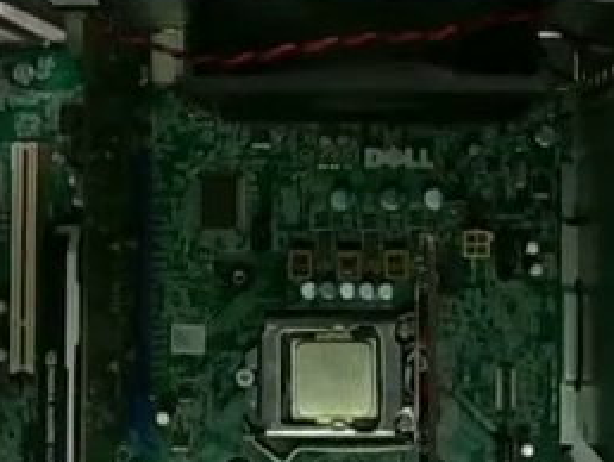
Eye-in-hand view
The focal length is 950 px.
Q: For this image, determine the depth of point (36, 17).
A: 26.9 cm.
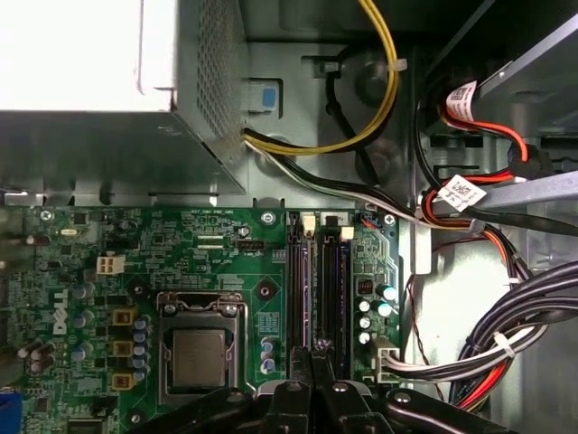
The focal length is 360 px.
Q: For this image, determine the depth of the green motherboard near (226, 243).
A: 21.5 cm.
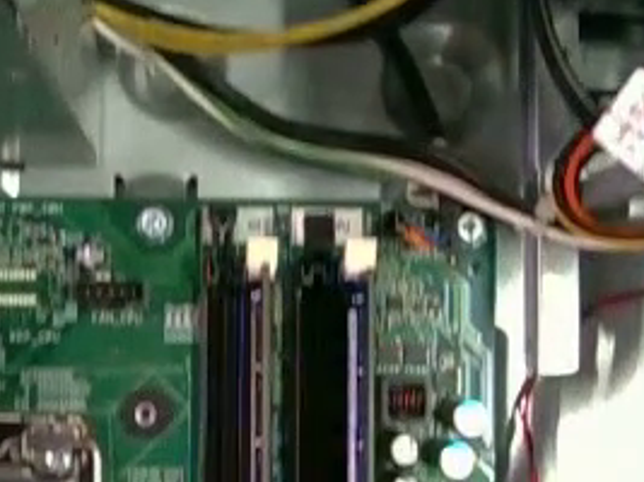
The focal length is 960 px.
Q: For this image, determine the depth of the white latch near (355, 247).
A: 20.3 cm.
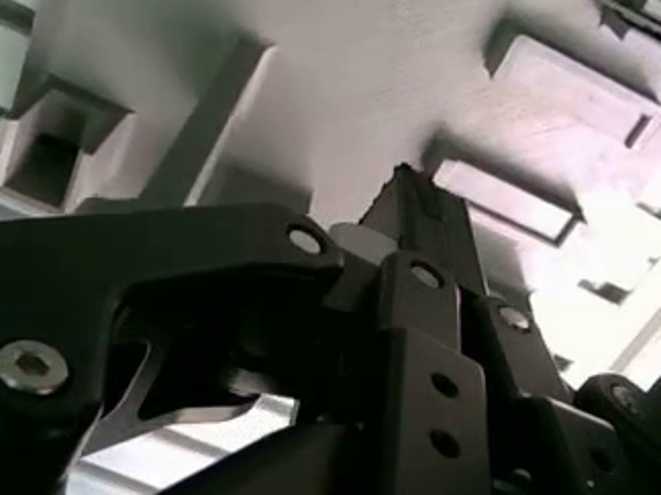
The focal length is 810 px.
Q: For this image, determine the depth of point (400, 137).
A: 28.4 cm.
